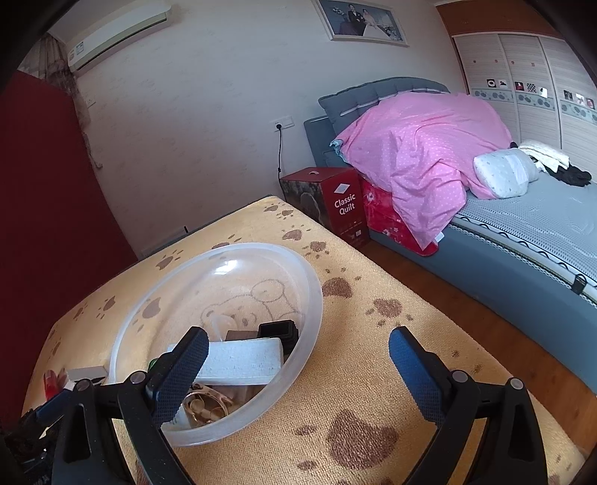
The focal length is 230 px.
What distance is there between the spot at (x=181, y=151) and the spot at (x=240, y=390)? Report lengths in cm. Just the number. 161.3
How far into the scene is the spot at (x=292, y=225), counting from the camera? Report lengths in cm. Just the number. 34.8
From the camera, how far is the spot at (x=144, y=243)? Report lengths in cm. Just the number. 140.7
